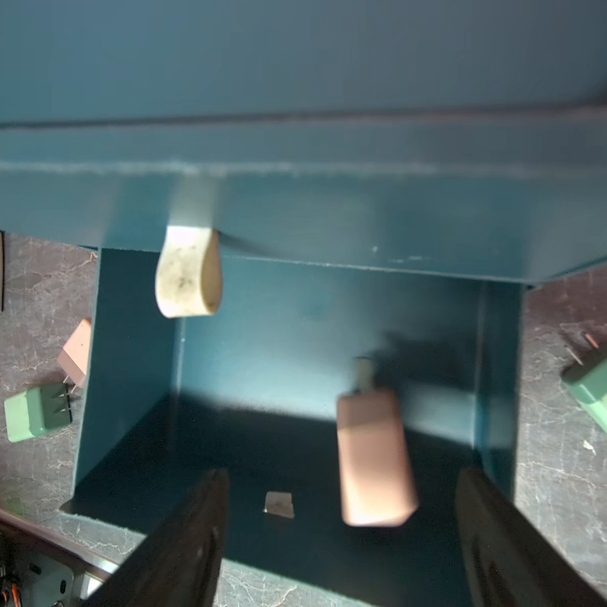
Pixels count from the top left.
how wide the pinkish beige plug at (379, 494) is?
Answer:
28 millimetres
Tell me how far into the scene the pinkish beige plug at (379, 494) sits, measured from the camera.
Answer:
137 millimetres
